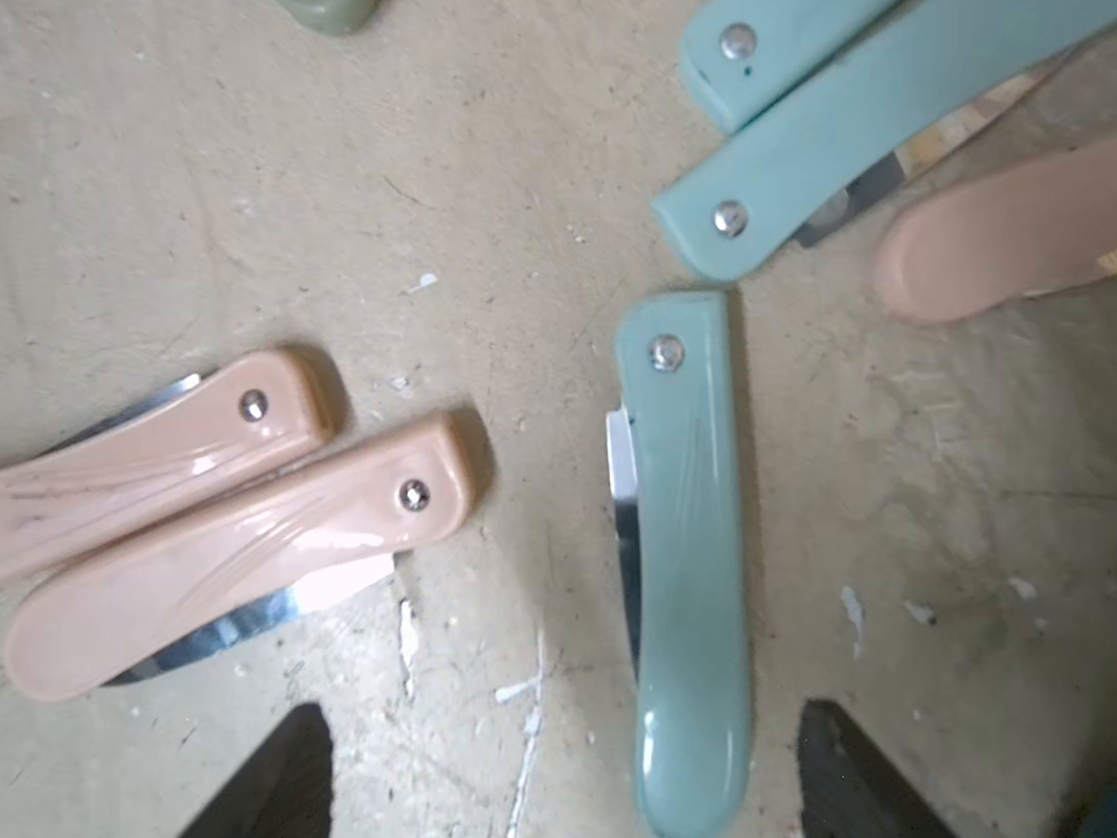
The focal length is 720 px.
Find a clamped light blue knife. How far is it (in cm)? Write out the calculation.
Pixel: (673, 459)
Endpoints: (620, 575), (742, 565)
Apparent size = √((742 − 620)² + (575 − 565)²) = 122 px
Real size ≈ 2.3 cm
Depth = focal length × real size / apparent size = 720 × 2.3 / 122 = 13.6 cm
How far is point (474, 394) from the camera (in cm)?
14.6
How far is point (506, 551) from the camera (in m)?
0.145
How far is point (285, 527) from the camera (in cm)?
14.0
